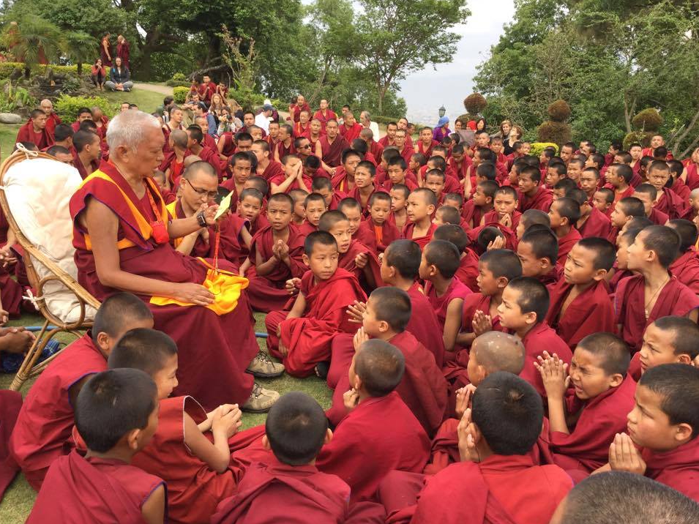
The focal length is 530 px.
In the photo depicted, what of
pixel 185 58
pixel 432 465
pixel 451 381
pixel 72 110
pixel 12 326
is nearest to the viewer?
pixel 432 465

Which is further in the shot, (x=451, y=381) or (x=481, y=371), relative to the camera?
(x=451, y=381)

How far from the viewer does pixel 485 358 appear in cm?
293

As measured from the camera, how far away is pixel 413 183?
27.1 ft

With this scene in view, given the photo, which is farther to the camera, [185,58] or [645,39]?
[185,58]

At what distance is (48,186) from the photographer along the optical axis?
369 cm

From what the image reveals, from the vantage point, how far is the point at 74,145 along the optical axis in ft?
21.7

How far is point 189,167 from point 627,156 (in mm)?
8746

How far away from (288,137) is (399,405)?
27.5 feet

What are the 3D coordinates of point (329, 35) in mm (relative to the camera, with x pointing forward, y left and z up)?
(30109, 1118, 12811)

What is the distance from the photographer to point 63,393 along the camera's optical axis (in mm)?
2638

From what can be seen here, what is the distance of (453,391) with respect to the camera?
12.3 feet

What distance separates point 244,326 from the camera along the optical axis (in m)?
4.00

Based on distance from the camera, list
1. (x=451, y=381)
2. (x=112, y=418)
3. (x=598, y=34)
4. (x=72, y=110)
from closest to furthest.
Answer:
1. (x=112, y=418)
2. (x=451, y=381)
3. (x=72, y=110)
4. (x=598, y=34)

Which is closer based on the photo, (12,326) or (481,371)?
(481,371)

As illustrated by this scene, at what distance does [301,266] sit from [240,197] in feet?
4.44

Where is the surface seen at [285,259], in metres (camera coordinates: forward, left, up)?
(5.37, 0.65, 0.03)

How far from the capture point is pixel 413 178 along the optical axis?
27.9 ft

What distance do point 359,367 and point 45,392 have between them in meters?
1.58

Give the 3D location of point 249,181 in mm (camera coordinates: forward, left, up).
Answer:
(6675, 1248, 1005)

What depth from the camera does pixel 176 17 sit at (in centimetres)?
2712

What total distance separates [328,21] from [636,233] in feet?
97.1

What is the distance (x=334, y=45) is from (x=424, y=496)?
1214 inches
